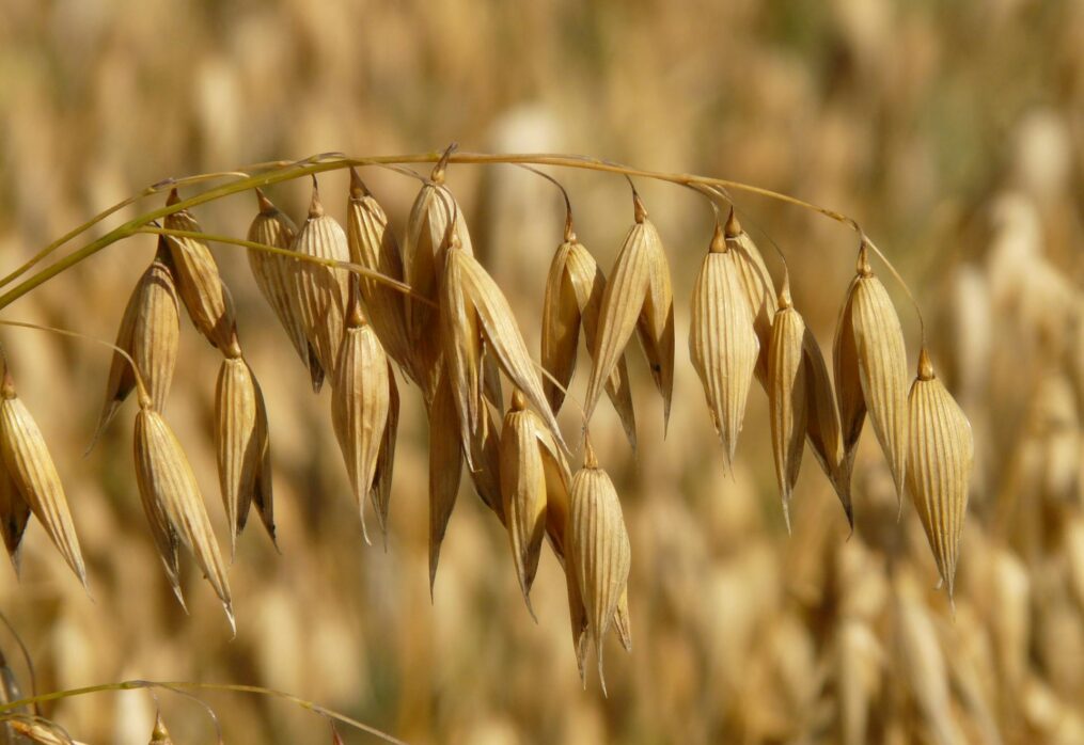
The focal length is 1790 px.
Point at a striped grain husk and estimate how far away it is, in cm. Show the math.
Position in the image: (873, 369)
Endpoints: (862, 243), (900, 508)
Apparent size = sqrt((900 - 862)**2 + (508 - 243)**2) = 268 px
Physical size ~ 2.3 cm
Depth = focal length * physical size / apparent size = 1790 * 2.3 / 268 = 15.4 cm
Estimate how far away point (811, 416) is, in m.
0.160
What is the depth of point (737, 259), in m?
0.158
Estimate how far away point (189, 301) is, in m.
0.156
